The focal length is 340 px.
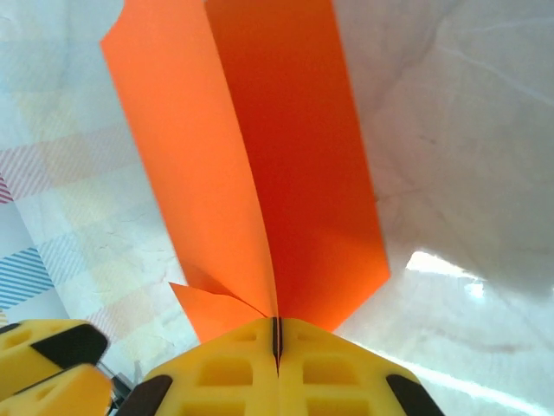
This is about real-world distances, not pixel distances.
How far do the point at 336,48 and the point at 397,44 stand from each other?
1.6 centimetres

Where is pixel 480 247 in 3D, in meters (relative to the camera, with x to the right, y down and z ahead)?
(0.054, 0.010, 0.087)

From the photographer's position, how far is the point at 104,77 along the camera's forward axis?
18.7 centimetres

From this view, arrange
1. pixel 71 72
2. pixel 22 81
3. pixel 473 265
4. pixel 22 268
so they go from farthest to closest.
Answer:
pixel 22 268
pixel 22 81
pixel 71 72
pixel 473 265

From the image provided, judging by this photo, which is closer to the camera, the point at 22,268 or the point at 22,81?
the point at 22,81

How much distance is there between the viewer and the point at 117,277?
31.2 centimetres

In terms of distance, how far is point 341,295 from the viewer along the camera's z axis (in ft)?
0.347

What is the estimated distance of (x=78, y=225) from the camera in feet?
1.106

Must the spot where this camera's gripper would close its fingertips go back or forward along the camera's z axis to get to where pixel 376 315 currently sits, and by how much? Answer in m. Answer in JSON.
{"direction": "forward", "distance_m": 0.027}

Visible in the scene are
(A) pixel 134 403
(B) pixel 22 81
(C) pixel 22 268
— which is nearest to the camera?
(A) pixel 134 403

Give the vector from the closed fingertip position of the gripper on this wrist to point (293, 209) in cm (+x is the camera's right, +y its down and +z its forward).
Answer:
(0.4, -3.5, 0.4)

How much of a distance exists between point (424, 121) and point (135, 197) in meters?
0.186

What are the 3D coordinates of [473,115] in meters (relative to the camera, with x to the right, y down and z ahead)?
(0.046, -0.022, 0.078)

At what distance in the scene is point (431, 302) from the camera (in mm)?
103

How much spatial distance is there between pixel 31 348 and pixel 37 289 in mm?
586

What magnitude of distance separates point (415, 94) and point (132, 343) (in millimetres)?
385

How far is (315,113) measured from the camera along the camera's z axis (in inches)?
3.71

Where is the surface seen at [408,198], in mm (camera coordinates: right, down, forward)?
(38, -3, 96)

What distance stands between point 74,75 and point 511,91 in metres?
0.235

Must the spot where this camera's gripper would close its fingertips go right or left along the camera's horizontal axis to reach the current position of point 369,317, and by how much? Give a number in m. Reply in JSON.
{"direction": "right", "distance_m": 0.033}

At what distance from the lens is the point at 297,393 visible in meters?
0.058

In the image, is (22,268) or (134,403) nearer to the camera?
(134,403)

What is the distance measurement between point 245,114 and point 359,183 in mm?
38

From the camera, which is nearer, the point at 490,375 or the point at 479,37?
the point at 479,37

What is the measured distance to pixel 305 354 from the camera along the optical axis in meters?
0.071

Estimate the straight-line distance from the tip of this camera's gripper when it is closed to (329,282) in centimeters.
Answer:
2.3

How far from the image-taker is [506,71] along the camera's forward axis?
0.071 m
